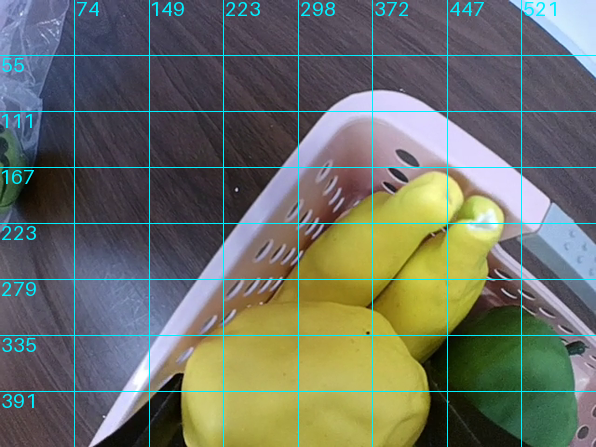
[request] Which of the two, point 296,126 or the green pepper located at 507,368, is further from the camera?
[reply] Point 296,126.
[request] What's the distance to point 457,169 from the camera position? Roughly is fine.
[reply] 3 inches.
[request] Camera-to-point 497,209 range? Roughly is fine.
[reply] 3 inches.
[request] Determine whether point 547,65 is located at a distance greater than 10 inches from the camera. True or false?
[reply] False.
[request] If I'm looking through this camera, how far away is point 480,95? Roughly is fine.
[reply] 6 inches.
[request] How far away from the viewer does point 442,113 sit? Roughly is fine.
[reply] 6 inches.
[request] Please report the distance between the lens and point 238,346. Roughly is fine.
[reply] 3 inches.
